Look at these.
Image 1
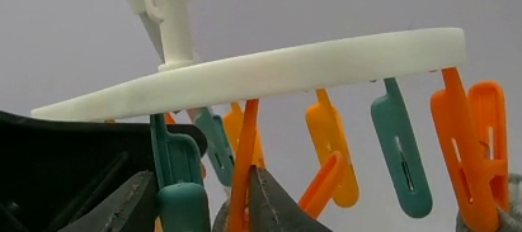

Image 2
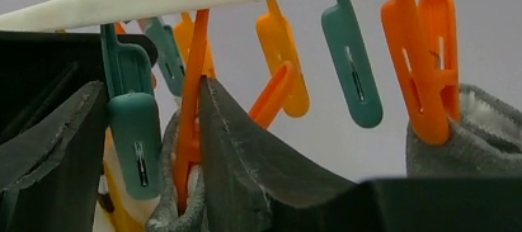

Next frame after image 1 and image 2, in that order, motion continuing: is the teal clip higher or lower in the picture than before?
higher

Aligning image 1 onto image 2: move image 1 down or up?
up

